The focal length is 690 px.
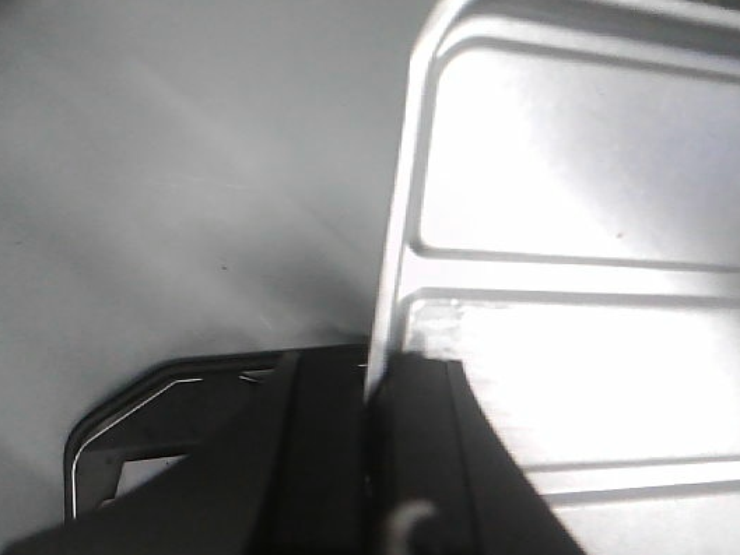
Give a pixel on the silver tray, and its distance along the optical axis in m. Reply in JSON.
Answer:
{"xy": [596, 229], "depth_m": 0.159}

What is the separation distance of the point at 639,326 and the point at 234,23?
0.932 metres

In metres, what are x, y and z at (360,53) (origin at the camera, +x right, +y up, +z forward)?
(-0.016, 0.354, 1.082)

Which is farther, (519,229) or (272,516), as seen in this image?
(519,229)

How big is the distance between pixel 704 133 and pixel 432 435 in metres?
0.108

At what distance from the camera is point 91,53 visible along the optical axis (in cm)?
90.8

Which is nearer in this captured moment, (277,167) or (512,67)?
(512,67)

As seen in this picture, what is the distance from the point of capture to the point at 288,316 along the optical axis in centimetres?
101.4

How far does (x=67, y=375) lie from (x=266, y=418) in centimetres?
93.9

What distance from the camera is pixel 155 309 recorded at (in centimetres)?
95.4

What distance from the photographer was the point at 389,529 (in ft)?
0.284

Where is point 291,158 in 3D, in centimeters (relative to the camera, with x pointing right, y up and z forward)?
(-11.5, 17.4, 100.3)

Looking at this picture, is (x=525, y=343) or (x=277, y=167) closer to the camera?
(x=525, y=343)

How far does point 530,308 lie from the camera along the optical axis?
15.4 centimetres

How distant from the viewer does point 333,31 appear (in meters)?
1.059

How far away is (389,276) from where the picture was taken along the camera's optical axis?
140 mm

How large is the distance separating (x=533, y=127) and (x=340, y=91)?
945 mm

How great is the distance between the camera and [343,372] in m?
0.115
